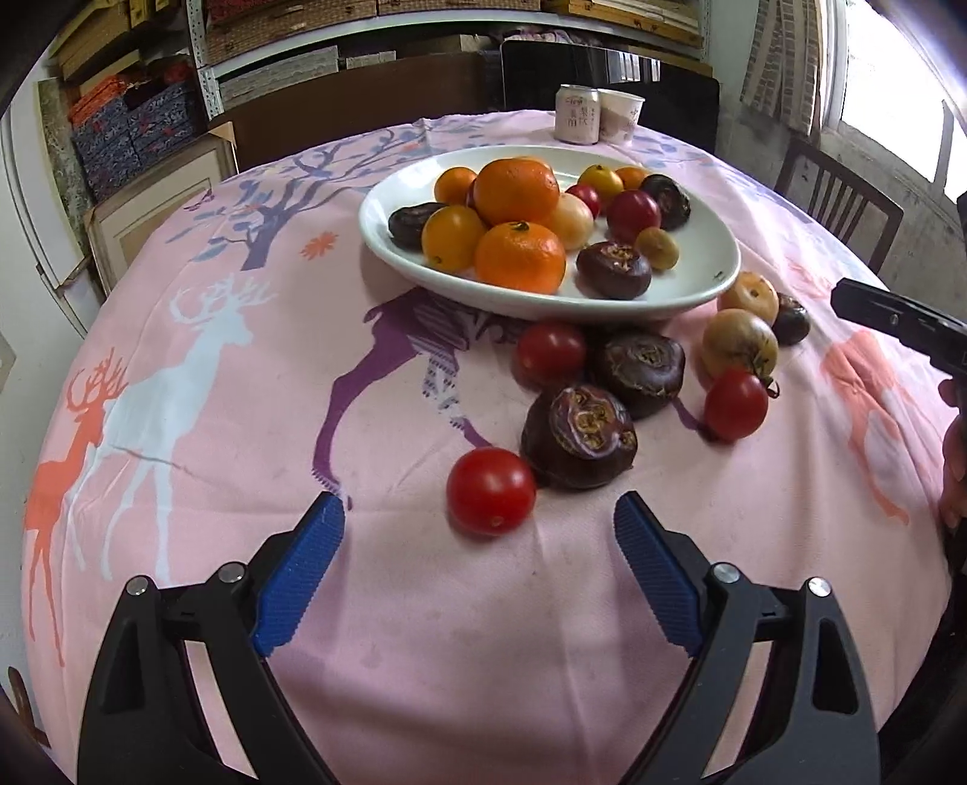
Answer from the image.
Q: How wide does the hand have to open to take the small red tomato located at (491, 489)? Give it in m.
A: Approx. 0.028 m.
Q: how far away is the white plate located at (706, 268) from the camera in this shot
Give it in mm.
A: Approx. 194 mm.
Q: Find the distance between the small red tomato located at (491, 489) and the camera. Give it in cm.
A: Approx. 10.9 cm.
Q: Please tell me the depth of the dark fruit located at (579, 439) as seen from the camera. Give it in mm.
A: Approx. 123 mm.
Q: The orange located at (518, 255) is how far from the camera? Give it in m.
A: Approx. 0.155 m.
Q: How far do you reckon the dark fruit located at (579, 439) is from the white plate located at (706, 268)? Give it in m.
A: Approx. 0.163 m.
